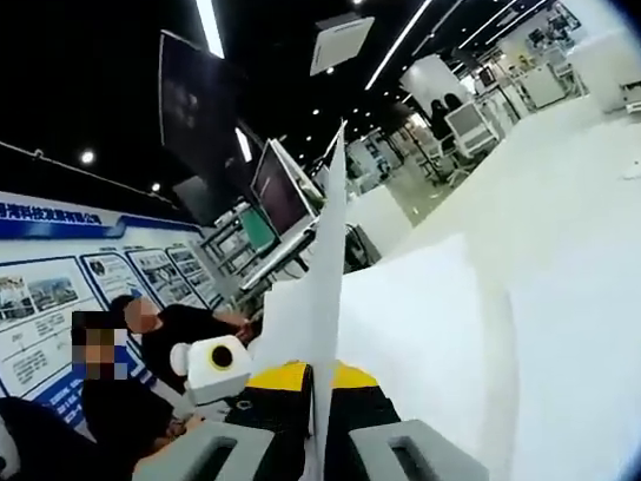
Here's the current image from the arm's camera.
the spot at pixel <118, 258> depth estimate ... 1.88m
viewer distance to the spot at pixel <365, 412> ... 0.07m
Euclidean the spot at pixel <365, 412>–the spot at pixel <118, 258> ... 2.72m
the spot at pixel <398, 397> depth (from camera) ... 0.18m
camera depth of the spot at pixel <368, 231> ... 1.96m
